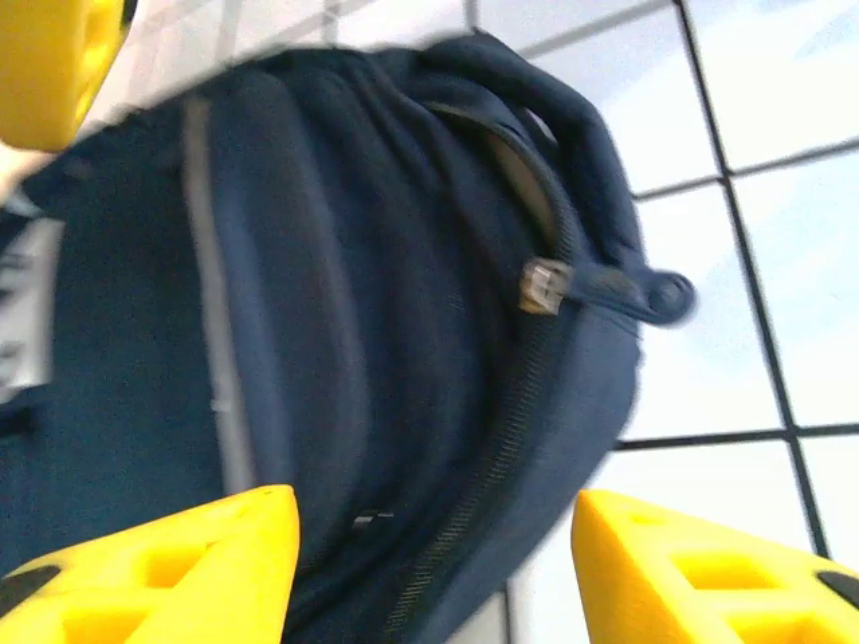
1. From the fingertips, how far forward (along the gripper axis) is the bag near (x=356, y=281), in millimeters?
110 mm
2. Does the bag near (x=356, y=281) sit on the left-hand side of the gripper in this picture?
yep
